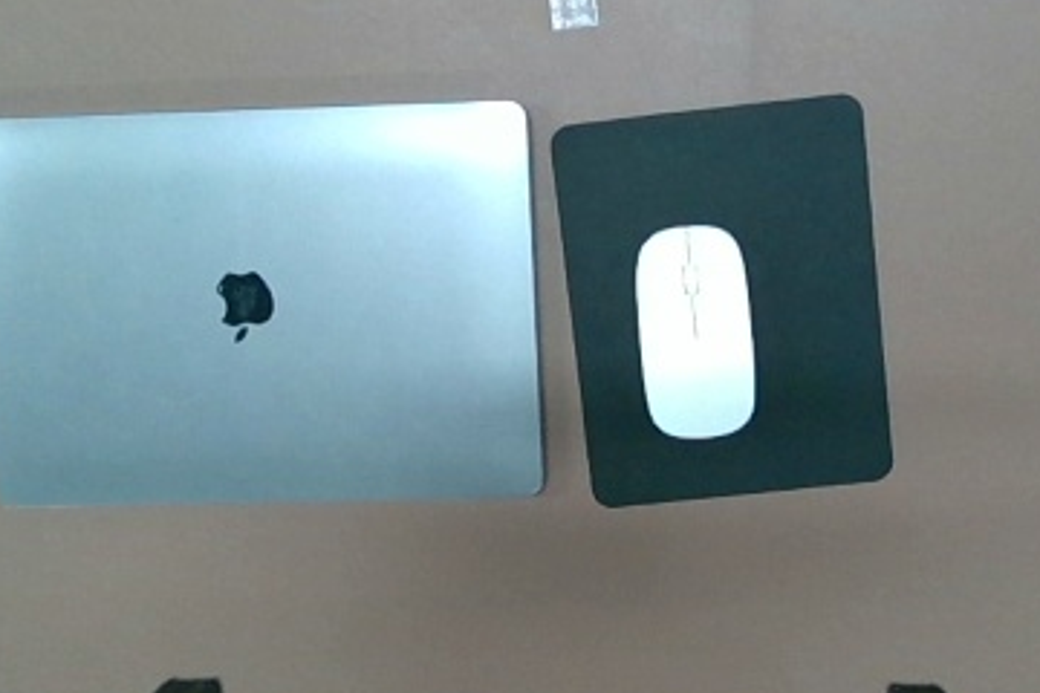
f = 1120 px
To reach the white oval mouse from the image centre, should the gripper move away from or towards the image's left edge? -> away from
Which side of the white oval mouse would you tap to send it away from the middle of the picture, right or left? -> left
